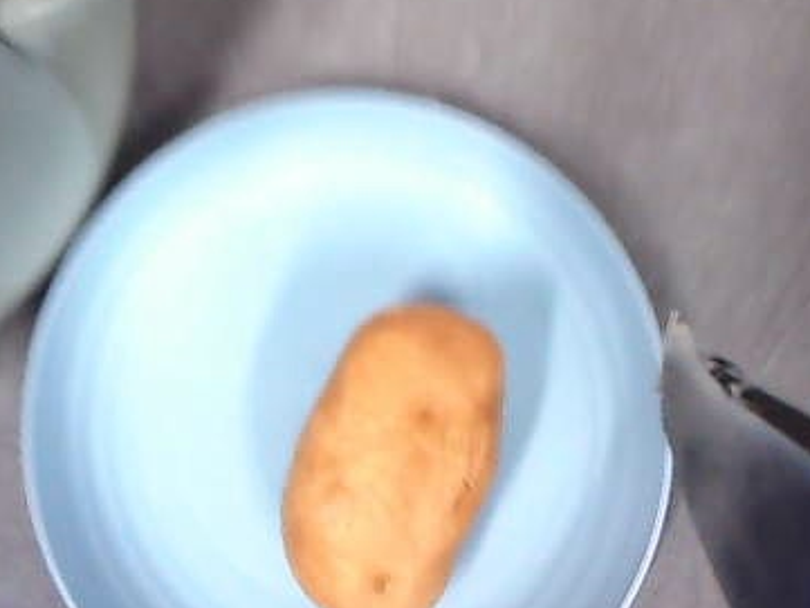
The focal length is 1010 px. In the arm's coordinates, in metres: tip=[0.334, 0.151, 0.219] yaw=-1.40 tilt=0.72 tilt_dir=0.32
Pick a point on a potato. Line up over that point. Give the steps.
Potato: at (398, 449)
Where the gripper would land: (381, 460)
Gap right in the picture ≈ 0.004 m
Gap up in the picture ≈ 0.002 m
Picture right, in the arm's axes = (cos(yaw), sin(yaw)) = (cos(-1.40), sin(-1.40)) = (0.170, -0.985)
Picture up, in the arm's axes = (-sin(yaw), cos(yaw)) = (0.985, 0.170)
Move = gap right × picture right + gap up × picture up = 0.004 × (0.170, -0.985) + 0.002 × (0.985, 0.170) = (0.003, -0.004) m
Goal = tip + move = (0.334, 0.151) + (0.003, -0.004) = (0.337, 0.147) m
Length of the move = √(0.003² + (-0.004)²) = 0.005 m
Lined up before moving (within 0.02 m)? 0.005 < 0.02, so yes
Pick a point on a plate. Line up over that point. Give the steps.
Plate: at (207, 299)
Where the gripper would land: (381, 460)
Gap right in the picture ≈ -0.061 m
Gap up in the picture ≈ 0.056 m
Picture right, in the arm's axes = (cos(yaw), sin(yaw)) = (cos(-1.40), sin(-1.40)) = (0.170, -0.985)
Picture up, in the arm's axes = (-sin(yaw), cos(yaw)) = (0.985, 0.170)
Move = gap right × picture right + gap up × picture up = -0.061 × (0.170, -0.985) + 0.056 × (0.985, 0.170) = (0.045, 0.070) m
Goal = tip + move = (0.334, 0.151) + (0.045, 0.070) = (0.379, 0.221) m
Length of the move = √(0.045² + 0.070²) = 0.083 m
Lined up before moving (within 0.02 m)? 0.083 ≥ 0.02, so no
